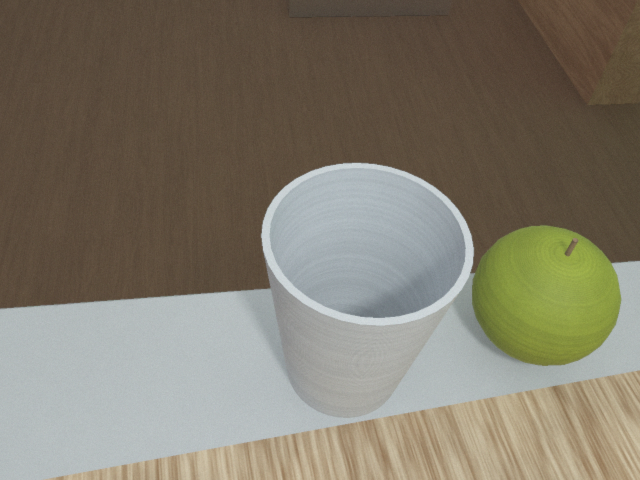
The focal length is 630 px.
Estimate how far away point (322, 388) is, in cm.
27.2
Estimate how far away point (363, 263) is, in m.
0.301
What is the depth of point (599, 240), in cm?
153.0
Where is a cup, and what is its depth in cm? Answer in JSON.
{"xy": [361, 270], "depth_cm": 30.4}
